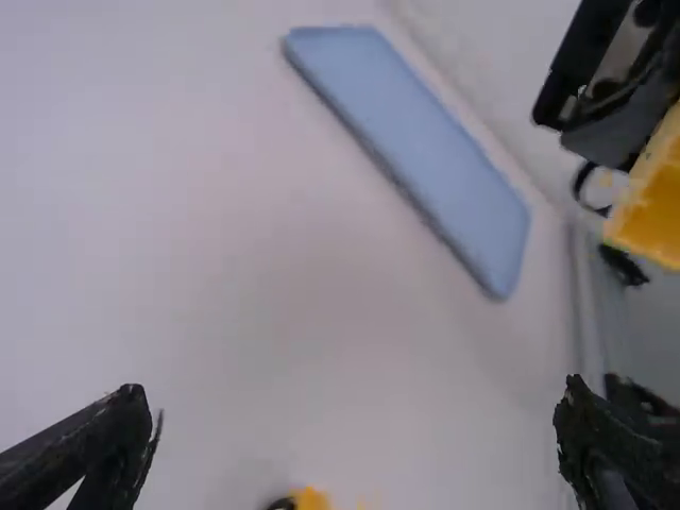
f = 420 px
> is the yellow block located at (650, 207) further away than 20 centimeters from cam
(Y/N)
N
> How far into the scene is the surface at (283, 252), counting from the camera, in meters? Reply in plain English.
The distance between the lens and the surface at (283, 252) is 0.302 meters.
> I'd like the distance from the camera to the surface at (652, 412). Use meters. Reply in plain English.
Seen from the camera, the surface at (652, 412) lies at a depth of 0.412 meters.
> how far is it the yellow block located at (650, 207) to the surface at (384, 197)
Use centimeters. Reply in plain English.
The estimated distance from the surface at (384, 197) to the yellow block located at (650, 207) is 32.2 centimeters.
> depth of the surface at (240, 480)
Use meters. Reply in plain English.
The surface at (240, 480) sits 0.201 meters from the camera.
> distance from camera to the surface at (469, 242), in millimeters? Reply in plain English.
Relative to the camera, the surface at (469, 242) sits at a depth of 506 millimeters.
